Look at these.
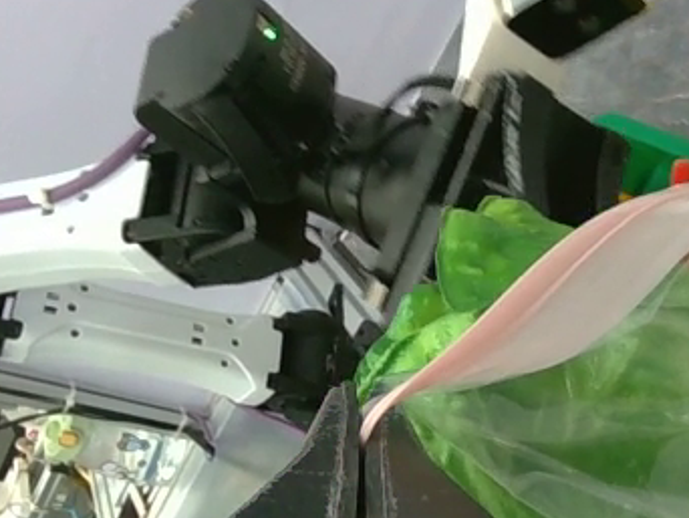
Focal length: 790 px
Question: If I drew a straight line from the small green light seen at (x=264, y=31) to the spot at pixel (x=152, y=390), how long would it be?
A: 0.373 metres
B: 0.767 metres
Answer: B

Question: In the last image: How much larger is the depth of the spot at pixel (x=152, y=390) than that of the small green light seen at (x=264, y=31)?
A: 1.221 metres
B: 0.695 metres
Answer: B

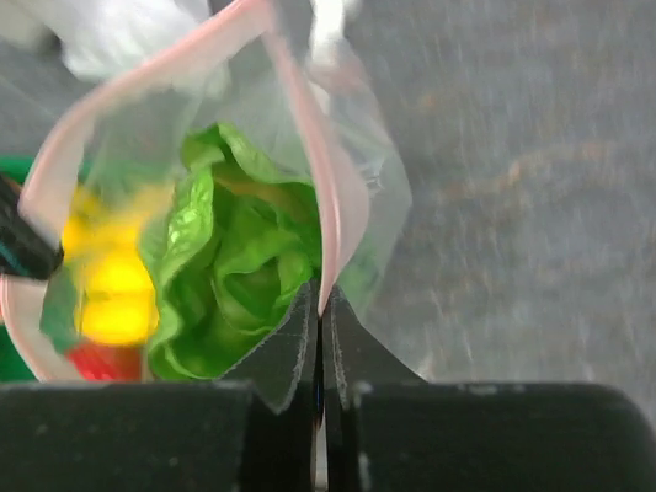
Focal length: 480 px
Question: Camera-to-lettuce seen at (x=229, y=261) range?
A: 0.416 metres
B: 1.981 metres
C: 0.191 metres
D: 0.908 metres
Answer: C

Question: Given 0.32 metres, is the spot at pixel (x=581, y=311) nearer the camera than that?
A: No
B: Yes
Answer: A

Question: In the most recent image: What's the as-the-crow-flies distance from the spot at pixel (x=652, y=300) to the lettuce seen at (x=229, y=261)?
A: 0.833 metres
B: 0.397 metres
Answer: B

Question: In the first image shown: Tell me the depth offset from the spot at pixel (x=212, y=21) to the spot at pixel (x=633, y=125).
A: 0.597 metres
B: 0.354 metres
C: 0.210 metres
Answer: C

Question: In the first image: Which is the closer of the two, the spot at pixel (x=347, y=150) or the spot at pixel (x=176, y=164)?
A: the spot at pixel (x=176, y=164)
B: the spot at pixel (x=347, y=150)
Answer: B

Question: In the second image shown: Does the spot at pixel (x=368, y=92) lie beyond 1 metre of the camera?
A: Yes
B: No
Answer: B

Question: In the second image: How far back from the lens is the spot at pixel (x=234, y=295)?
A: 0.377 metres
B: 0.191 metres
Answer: B

